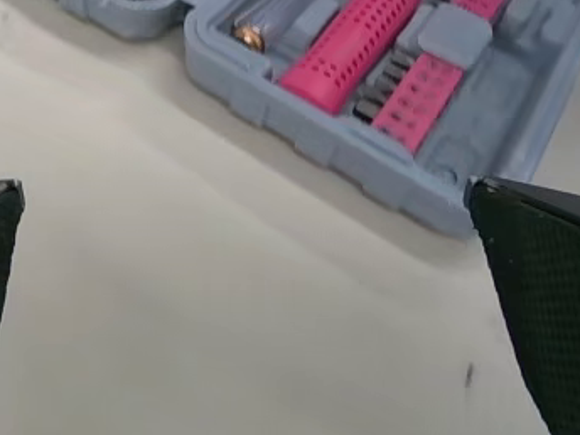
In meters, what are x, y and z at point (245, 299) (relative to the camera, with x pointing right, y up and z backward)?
(-0.014, -0.023, -0.197)

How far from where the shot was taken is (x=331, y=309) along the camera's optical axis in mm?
202

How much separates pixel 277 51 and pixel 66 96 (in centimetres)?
7.6

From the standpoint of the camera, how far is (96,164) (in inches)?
8.16

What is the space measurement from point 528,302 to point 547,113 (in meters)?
0.15

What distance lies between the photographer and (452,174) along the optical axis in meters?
0.23

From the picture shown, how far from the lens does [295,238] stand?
20.8cm

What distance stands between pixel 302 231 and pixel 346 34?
2.92 inches

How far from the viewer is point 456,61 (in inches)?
9.24

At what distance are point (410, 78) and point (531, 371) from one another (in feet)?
0.50

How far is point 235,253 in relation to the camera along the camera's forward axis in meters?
0.20

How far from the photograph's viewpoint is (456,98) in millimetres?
246

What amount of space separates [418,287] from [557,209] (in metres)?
0.12

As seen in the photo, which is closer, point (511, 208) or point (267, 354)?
point (511, 208)

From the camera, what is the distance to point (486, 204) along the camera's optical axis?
0.346 ft

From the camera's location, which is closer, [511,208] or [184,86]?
[511,208]

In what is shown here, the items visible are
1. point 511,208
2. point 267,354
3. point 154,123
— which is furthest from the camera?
point 154,123

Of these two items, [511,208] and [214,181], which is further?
[214,181]

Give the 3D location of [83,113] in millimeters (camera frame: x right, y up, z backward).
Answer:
(-70, 35, -216)

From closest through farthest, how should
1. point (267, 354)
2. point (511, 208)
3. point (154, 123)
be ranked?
point (511, 208) < point (267, 354) < point (154, 123)

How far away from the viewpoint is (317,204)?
0.21m

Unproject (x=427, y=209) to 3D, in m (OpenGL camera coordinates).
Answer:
(0.040, 0.003, -0.206)

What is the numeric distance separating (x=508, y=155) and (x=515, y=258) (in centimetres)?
13.3
